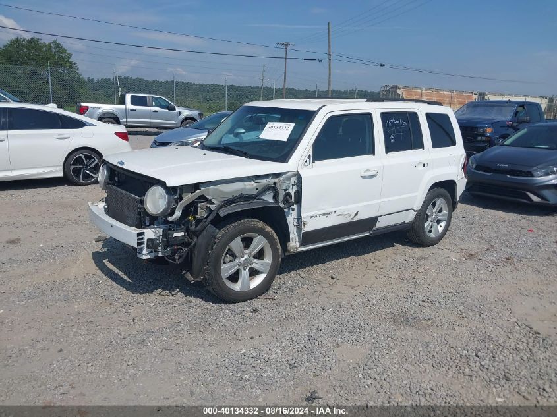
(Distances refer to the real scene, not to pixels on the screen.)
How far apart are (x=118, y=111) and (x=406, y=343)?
61.8 feet

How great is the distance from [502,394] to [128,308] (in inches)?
126

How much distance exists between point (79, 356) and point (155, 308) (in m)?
0.93

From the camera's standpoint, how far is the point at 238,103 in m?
31.4

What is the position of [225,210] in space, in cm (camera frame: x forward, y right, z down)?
(441, -47, 2)

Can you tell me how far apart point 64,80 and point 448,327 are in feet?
78.4

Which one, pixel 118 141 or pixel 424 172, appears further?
pixel 118 141

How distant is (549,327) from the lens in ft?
15.0

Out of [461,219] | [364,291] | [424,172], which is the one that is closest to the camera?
[364,291]

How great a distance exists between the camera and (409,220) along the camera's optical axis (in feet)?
20.7

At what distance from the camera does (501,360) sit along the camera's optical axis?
396 centimetres

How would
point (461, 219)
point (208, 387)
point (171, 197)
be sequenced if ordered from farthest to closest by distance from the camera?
point (461, 219)
point (171, 197)
point (208, 387)

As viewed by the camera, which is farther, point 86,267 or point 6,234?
point 6,234

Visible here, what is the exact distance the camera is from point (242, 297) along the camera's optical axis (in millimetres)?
4730

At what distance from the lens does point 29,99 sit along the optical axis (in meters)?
23.0

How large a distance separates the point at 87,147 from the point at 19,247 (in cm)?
384

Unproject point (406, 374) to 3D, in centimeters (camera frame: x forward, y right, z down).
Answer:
(373, 96, 125)

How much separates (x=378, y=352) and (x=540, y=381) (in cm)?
119

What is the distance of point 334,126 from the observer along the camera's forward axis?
17.5 feet

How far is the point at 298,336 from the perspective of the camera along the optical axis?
13.9ft

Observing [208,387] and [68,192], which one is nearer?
[208,387]

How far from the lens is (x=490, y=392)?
353cm

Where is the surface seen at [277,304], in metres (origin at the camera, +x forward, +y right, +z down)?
(4.83, -0.01, 0.93)
